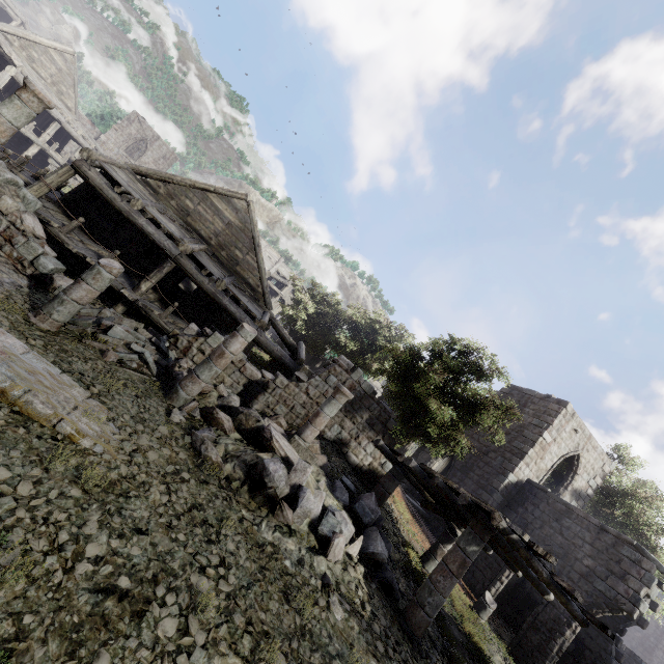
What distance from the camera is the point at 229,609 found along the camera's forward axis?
15.6ft

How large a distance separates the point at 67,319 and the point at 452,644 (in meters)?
12.9

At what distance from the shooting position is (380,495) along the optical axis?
10852 millimetres

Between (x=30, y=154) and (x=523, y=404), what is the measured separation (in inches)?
1439

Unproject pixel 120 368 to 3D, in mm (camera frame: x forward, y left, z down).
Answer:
(8422, 5356, 934)

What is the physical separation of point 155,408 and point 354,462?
27.0ft

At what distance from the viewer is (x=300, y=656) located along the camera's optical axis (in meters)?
4.87

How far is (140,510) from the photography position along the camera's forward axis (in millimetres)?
5121

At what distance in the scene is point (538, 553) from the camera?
727 centimetres

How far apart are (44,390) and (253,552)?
454cm

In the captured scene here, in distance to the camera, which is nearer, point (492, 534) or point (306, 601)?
point (306, 601)

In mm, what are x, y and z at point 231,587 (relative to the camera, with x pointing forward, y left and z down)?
(5059, 1525, 3897)

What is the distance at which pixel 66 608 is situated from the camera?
3512 mm

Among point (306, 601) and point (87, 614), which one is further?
point (306, 601)

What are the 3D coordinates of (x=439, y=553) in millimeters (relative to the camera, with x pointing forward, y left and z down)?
(11922, -3856, 7954)

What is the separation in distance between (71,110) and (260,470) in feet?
110

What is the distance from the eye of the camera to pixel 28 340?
6762 millimetres

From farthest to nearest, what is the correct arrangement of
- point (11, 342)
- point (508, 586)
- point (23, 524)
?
point (508, 586) → point (11, 342) → point (23, 524)

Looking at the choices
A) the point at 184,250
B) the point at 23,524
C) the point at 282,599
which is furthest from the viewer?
the point at 184,250

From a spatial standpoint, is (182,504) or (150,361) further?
(150,361)

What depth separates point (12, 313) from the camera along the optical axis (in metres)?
7.20

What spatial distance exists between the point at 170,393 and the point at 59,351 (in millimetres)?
2525

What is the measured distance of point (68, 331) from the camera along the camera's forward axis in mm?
8320
